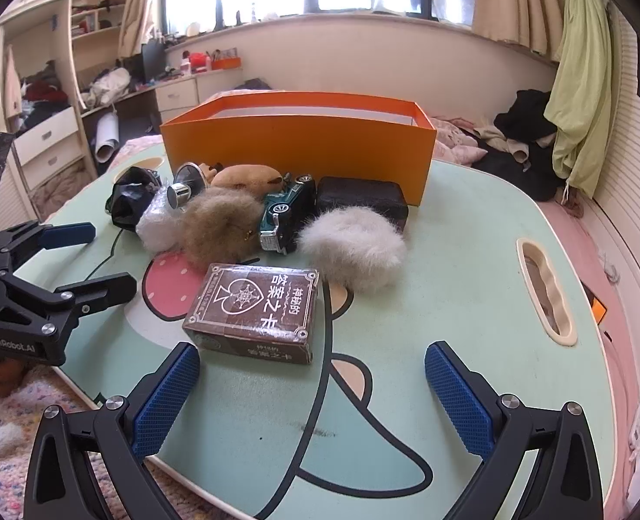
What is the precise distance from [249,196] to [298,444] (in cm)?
13.3

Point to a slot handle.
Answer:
(545, 293)

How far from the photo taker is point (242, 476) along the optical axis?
0.073 m

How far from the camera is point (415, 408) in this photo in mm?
95

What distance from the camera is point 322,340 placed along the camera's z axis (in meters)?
0.121

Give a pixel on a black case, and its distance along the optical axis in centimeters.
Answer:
(360, 196), 16.5 centimeters

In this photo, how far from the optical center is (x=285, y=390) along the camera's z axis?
0.103m

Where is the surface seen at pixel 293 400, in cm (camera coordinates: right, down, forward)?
(-1.1, 5.8, 9.9)

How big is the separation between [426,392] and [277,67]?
1672 mm

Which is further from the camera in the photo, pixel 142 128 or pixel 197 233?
pixel 142 128

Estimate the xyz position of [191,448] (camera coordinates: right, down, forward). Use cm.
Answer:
(-5.2, 7.6, 7.9)

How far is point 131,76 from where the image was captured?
1.257 m

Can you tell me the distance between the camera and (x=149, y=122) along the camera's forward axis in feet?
4.579

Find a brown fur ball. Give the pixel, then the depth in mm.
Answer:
(222, 229), 144 mm

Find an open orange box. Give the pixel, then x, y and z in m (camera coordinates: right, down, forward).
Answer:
(295, 137), at (-0.018, -0.093, 0.189)

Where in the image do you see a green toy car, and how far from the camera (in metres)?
(287,214), 0.148 metres

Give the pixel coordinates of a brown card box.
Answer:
(254, 313)

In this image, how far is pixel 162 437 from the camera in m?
0.064

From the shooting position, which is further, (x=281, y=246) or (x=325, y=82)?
(x=325, y=82)

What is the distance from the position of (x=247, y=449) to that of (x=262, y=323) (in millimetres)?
53

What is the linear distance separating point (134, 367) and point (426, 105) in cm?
147.0

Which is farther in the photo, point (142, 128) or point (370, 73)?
point (142, 128)

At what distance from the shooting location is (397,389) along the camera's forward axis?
0.337 ft
